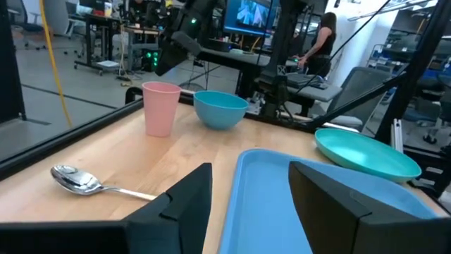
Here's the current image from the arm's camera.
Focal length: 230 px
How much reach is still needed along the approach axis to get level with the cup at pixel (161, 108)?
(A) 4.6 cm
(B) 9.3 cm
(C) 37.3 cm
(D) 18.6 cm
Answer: C
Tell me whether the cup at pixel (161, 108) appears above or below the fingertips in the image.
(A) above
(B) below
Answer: A
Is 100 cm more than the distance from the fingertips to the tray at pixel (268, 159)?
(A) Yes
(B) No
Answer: A
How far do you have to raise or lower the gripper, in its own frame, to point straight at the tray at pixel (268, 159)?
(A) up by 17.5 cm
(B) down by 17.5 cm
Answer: B
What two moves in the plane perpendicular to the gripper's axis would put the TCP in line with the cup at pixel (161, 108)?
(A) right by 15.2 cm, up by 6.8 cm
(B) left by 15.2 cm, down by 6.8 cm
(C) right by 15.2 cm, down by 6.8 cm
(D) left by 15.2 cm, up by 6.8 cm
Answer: B
